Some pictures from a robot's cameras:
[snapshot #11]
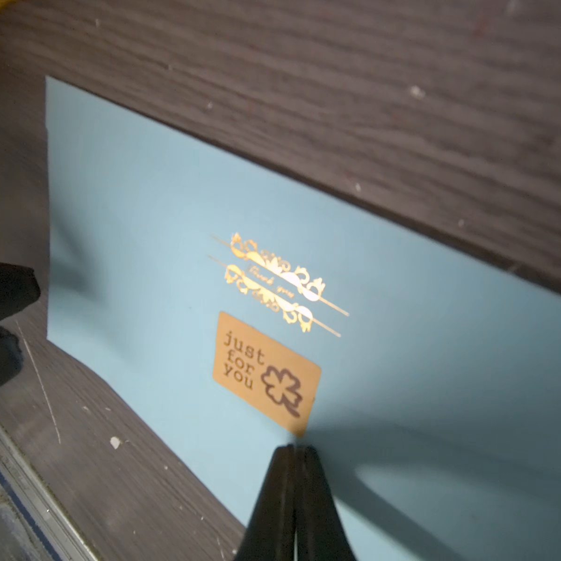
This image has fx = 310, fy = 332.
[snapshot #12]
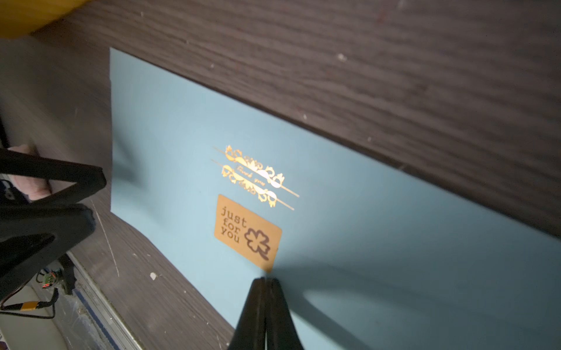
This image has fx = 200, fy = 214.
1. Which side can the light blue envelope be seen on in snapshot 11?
right
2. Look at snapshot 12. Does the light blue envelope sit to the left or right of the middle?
right
